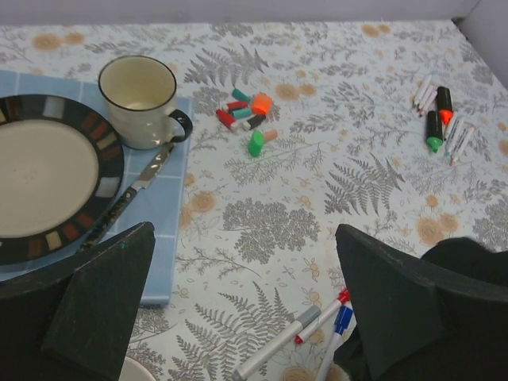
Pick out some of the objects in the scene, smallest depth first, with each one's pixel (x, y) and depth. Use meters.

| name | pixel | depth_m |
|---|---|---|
| white marker | [258, 359] | 0.331 |
| red marker | [343, 298] | 0.376 |
| plate | [62, 163] | 0.382 |
| blue placemat | [159, 204] | 0.394 |
| white mug | [138, 93] | 0.400 |
| knife | [152, 170] | 0.411 |
| green marker cap | [256, 141] | 0.434 |
| red marker | [225, 118] | 0.465 |
| orange marker cap | [271, 135] | 0.470 |
| orange marker cap | [262, 103] | 0.486 |
| green marker cap | [435, 143] | 0.520 |
| white marker | [452, 142] | 0.539 |
| white marker | [467, 136] | 0.548 |
| orange marker cap | [446, 116] | 0.559 |
| white marker | [420, 93] | 0.583 |

